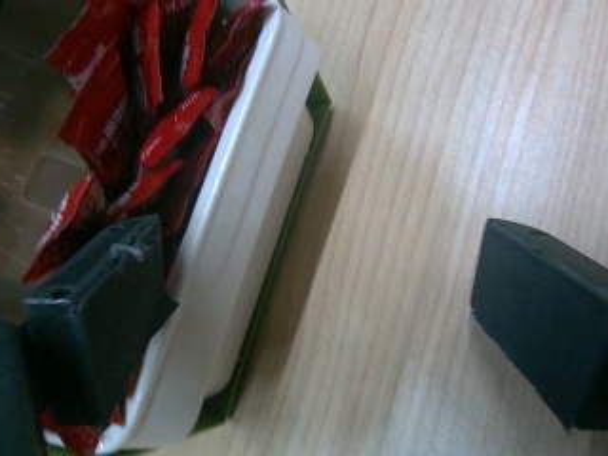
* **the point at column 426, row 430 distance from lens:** 11 centimetres
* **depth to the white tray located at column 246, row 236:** 12 centimetres
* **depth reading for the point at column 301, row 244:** 17 centimetres
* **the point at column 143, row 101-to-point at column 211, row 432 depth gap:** 6 centimetres
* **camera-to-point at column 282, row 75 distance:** 12 centimetres
